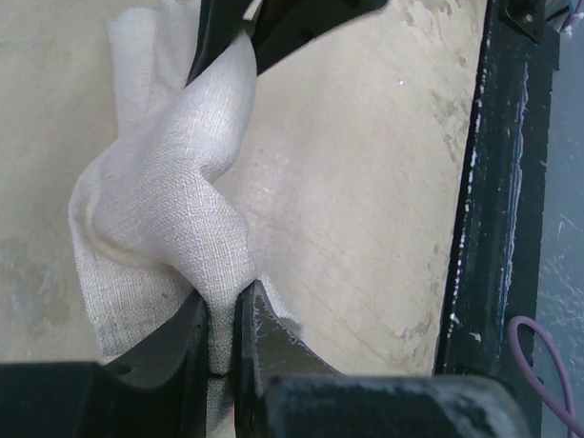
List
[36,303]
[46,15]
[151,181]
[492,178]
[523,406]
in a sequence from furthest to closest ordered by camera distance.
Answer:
[492,178] → [523,406] → [46,15] → [36,303] → [151,181]

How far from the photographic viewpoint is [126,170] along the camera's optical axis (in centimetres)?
14.7

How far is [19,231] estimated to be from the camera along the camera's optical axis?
8.52 inches

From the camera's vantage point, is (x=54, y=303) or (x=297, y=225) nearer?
(x=54, y=303)

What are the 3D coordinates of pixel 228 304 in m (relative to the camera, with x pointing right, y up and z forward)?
(-0.020, -0.026, 0.124)

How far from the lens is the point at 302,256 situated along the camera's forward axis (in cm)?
31.2

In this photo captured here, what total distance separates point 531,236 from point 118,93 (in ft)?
1.40

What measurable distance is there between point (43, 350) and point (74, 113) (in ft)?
0.47

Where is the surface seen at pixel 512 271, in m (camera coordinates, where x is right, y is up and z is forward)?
(0.218, -0.053, 0.428)

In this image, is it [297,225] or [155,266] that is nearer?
[155,266]

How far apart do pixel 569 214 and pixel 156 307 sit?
0.51 meters

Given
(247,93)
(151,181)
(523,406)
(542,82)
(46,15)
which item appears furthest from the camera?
(542,82)

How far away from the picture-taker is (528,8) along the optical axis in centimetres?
54.2

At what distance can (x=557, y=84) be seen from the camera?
0.55 meters

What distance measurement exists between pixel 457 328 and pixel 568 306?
0.563 ft

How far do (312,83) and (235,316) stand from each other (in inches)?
10.80

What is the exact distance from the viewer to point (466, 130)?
1.471 feet

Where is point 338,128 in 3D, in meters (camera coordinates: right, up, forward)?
(0.039, 0.078, 0.356)

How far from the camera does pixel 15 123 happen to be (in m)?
0.23

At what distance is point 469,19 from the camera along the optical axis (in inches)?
19.53

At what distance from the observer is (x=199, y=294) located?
0.13 m

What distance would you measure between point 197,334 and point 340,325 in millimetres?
234
